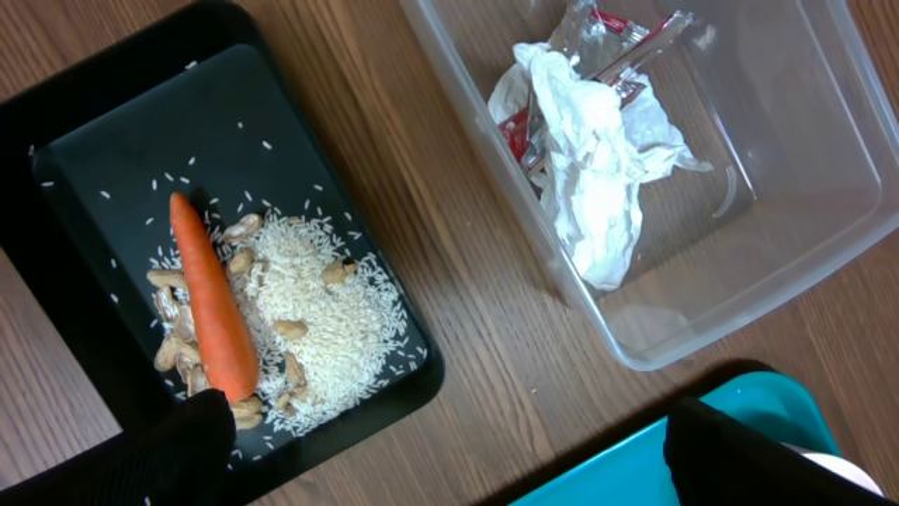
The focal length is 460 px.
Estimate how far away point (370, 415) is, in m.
0.31
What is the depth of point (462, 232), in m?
0.32
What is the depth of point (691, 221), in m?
0.33
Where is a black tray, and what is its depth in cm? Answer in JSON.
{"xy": [114, 155], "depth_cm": 29.2}
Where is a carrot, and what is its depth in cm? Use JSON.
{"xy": [211, 304], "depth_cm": 28.2}
